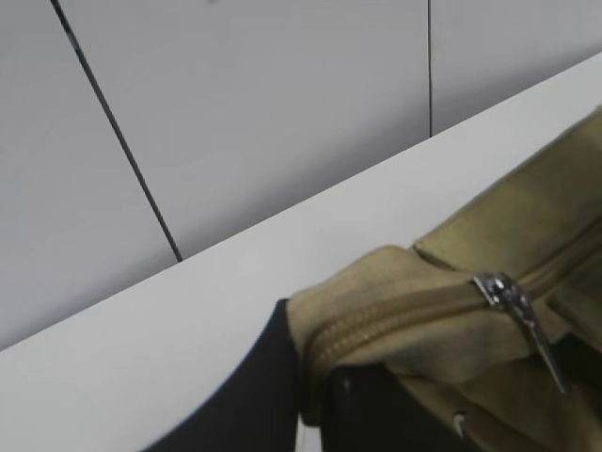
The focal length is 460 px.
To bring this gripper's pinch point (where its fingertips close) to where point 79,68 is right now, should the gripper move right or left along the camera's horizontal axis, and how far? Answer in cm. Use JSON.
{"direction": "left", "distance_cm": 18.3}

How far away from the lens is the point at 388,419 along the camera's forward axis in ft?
0.23

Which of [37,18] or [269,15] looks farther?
[269,15]

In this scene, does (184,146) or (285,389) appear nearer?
(285,389)

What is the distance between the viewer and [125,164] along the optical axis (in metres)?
0.44

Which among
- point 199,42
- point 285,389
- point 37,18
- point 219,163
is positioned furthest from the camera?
point 219,163

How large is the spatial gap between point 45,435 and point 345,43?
459mm

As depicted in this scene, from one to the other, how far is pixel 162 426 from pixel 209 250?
0.19 meters

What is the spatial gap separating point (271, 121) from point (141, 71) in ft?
0.48

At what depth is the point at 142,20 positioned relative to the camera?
1.280ft

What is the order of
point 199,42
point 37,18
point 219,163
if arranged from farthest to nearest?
1. point 219,163
2. point 199,42
3. point 37,18

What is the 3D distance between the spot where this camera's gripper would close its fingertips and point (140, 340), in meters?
0.34

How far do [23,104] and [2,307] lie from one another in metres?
0.20

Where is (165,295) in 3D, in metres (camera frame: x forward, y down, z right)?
(0.454, 0.083, -0.133)

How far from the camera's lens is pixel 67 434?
0.36m

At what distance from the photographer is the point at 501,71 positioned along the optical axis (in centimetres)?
67.3

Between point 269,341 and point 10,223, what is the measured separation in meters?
0.40

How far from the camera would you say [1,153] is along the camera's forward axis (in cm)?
37.9

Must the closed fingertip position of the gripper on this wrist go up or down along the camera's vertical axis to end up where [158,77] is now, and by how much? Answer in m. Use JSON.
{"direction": "up", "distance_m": 0.151}

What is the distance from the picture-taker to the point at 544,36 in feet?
2.24

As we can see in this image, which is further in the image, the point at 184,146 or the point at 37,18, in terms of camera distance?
the point at 184,146

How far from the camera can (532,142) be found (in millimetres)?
535

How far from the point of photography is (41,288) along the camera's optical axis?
450 millimetres

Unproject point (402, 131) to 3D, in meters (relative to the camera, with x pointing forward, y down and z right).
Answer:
(0.624, -0.106, 0.136)

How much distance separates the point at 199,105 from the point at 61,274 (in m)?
0.21

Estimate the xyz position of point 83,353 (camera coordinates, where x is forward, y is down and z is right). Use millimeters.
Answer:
(415, 127, -194)

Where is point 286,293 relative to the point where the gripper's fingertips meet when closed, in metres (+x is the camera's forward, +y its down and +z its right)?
(0.304, 0.044, -0.016)
